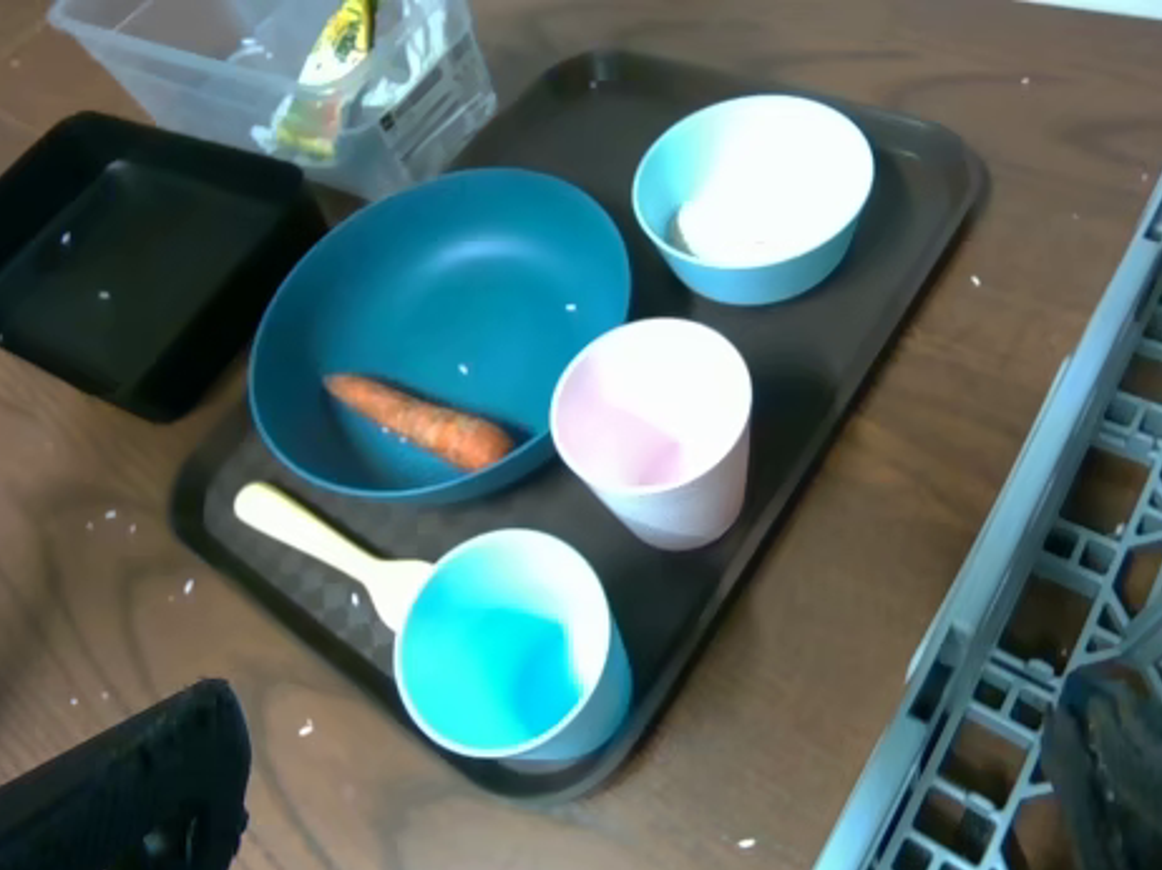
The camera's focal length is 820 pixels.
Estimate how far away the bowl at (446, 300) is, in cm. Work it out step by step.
Real size ~ 19.7 cm
Opposite edges: (351, 494), (521, 171)
Size in the image = sqrt((521 - 351)**2 + (494 - 171)**2) = 365 px
Depth = focal length * real size / size in the image = 820 * 19.7 / 365 = 44.3 cm
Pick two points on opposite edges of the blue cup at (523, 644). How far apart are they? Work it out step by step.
Real size ~ 7.7 cm
Opposite edges: (396, 644), (622, 644)
Size in the image = 622 - 396 = 226 px
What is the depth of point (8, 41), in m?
0.789
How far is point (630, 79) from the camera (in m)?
0.544
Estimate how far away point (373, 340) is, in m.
0.461
